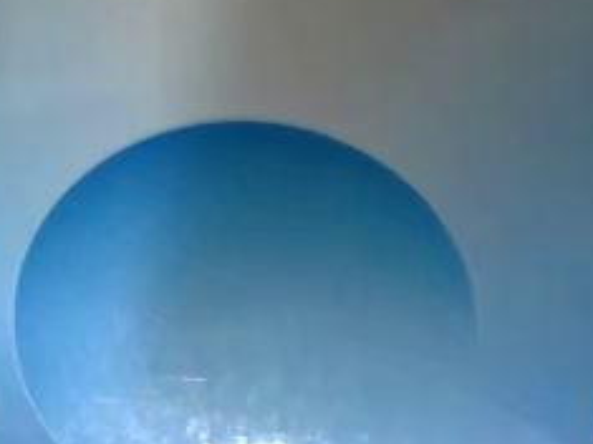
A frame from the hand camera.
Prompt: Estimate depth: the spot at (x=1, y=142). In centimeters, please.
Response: approx. 6.8 centimeters

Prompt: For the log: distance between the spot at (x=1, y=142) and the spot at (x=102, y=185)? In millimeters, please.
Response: approx. 9 millimeters

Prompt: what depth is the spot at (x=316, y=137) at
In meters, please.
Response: approx. 0.068 meters

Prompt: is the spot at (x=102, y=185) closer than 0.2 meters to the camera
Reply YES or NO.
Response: YES

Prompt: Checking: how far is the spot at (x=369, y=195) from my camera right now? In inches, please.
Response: approx. 2.7 inches

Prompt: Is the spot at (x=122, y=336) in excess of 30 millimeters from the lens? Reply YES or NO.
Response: YES

